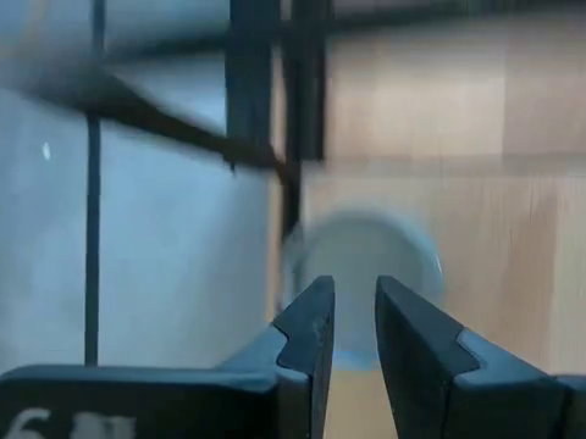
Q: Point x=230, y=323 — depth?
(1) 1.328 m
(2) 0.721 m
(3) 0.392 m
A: (1)
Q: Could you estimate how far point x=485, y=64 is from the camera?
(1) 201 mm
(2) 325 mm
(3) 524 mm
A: (1)
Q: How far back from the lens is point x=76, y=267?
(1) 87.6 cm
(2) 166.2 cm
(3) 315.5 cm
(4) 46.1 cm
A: (2)
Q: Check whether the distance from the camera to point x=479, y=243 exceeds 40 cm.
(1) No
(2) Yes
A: (1)
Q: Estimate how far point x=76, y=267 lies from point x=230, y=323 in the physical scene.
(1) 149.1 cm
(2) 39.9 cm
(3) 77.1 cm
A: (3)
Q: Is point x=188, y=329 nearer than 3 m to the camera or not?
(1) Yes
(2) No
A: (1)
